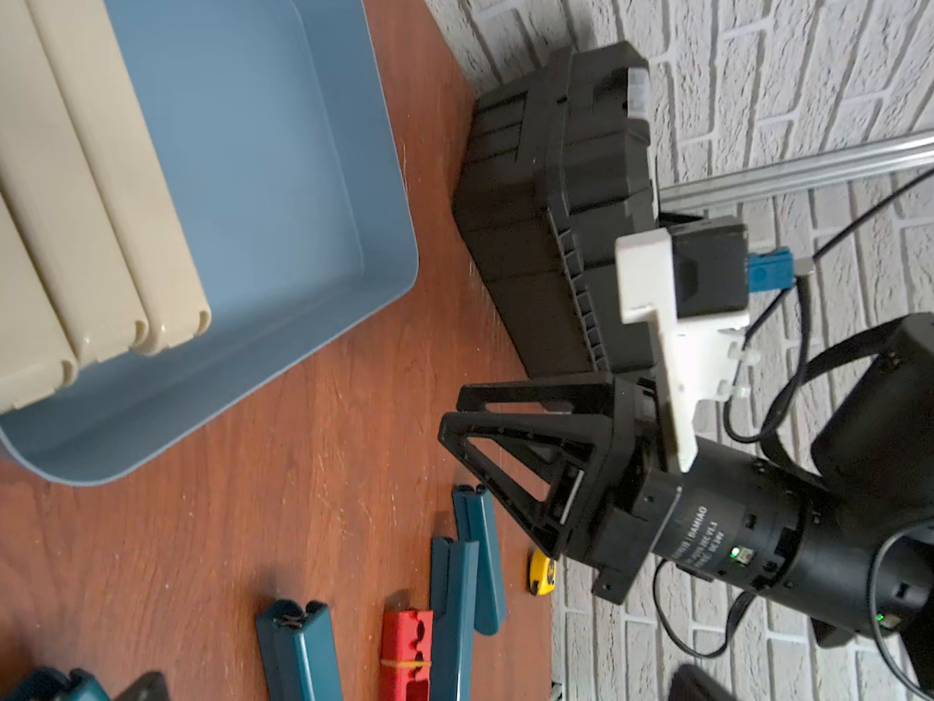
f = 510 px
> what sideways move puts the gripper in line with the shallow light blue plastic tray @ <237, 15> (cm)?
Left: 10.2 cm
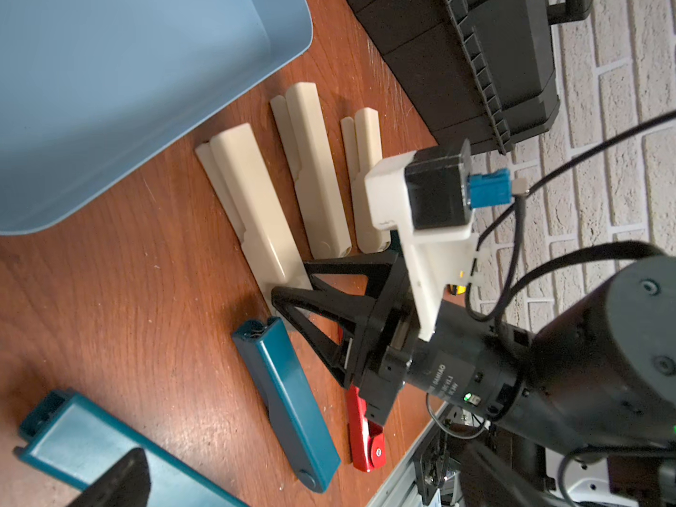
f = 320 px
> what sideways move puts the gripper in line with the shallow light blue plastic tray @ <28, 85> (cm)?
Left: 13.4 cm
